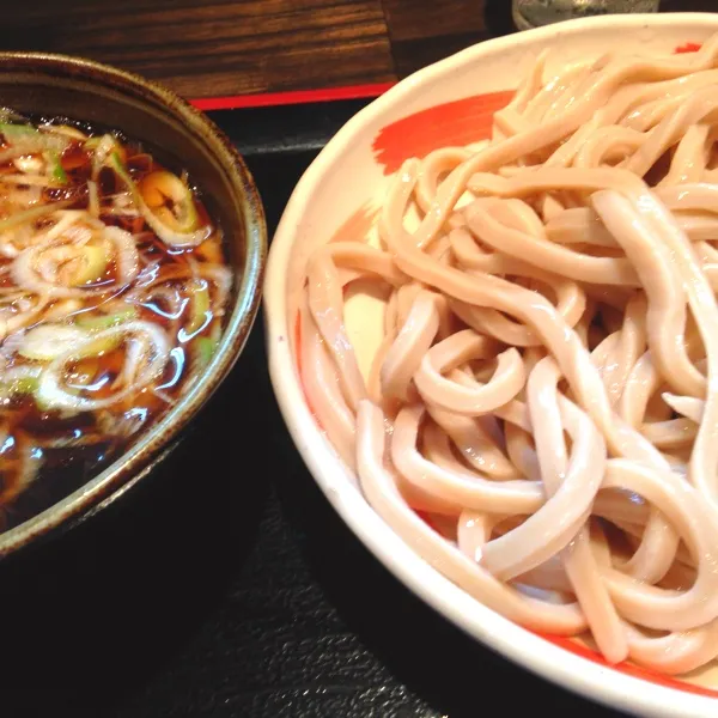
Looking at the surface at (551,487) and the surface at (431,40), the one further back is the surface at (431,40).
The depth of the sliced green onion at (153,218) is 27.2 centimetres.
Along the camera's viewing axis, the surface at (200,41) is 35.4 centimetres out.
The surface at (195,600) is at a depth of 24.3 centimetres.
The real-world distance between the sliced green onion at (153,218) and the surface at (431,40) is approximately 12.9 centimetres.
